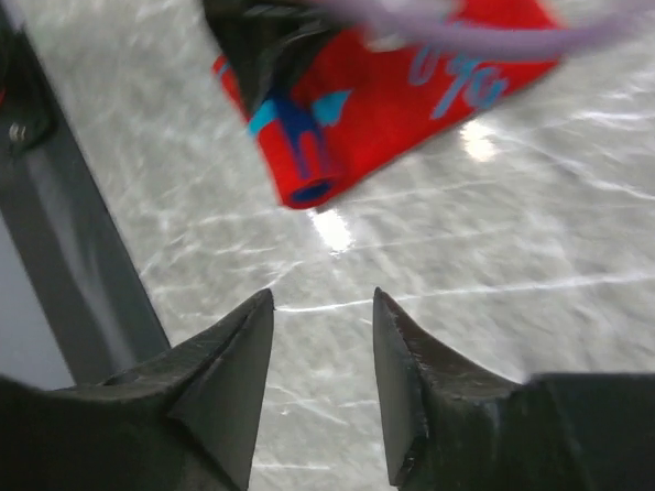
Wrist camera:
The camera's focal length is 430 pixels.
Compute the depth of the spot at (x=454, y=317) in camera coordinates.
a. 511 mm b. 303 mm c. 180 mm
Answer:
b. 303 mm
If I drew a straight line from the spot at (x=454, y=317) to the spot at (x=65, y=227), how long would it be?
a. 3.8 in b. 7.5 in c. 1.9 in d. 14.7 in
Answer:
d. 14.7 in
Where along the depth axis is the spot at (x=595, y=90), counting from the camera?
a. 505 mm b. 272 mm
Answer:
b. 272 mm
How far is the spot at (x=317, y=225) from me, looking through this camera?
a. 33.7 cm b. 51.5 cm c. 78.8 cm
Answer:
a. 33.7 cm
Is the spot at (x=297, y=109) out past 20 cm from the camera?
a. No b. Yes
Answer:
b. Yes
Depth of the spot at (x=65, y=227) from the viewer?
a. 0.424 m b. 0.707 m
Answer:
a. 0.424 m
